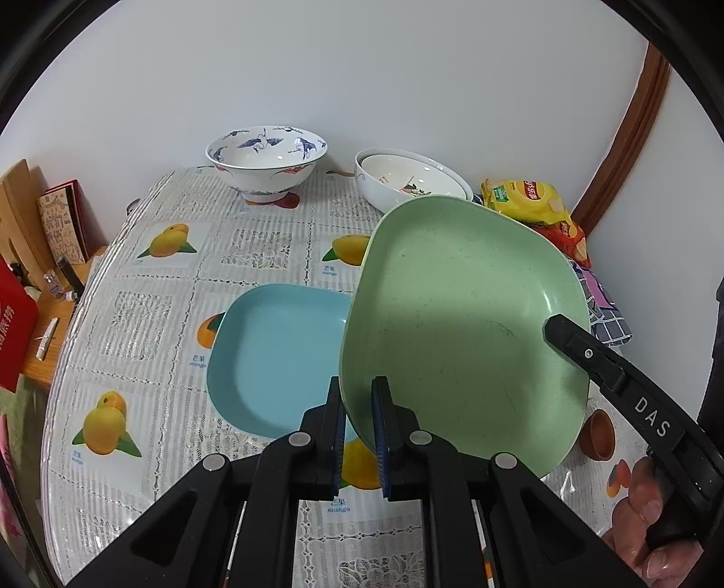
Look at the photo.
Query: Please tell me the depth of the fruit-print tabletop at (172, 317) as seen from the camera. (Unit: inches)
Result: 9.4 in.
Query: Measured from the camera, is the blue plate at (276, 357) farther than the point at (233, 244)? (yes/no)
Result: No.
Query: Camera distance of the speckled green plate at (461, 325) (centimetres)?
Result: 14.6 cm.
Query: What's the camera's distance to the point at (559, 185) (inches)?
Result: 19.9 in.
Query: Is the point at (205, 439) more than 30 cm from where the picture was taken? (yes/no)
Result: No.
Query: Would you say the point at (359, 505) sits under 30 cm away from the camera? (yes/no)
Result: Yes.
